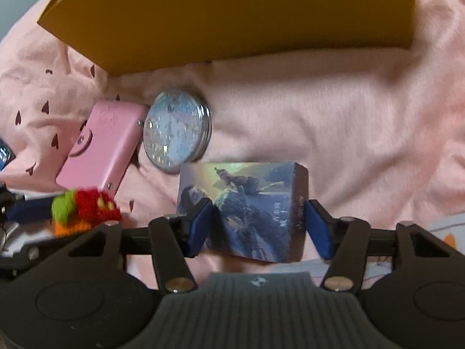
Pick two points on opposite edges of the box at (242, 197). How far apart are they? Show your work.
Real size ≈ 4.8 cm
Edges: (241, 256), (243, 162)
Apparent size = sqrt((243 - 241)^2 + (256 - 162)^2) = 94 px
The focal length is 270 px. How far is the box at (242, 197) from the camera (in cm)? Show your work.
Distance from the camera = focal length * real size / apparent size = 270 * 4.8 / 94 = 13.8 cm
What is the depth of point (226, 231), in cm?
13.2
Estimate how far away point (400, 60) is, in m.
0.149
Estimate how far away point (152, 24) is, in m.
0.175
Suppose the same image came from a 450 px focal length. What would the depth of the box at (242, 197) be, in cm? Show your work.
Distance from the camera = focal length * real size / apparent size = 450 * 4.8 / 94 = 23.0 cm
